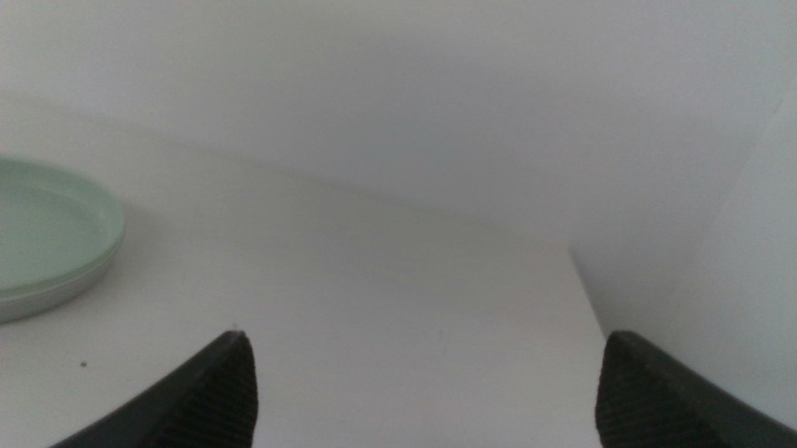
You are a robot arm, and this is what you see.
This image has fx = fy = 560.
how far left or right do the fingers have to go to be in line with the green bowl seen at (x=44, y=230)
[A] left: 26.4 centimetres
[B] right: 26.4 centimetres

[A] left: 26.4 centimetres

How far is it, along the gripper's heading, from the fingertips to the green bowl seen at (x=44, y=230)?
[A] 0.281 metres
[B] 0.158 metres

[A] 0.281 metres

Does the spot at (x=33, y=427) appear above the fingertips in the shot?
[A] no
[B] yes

[A] no

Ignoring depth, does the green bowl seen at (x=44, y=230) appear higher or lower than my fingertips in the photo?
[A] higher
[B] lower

[A] higher

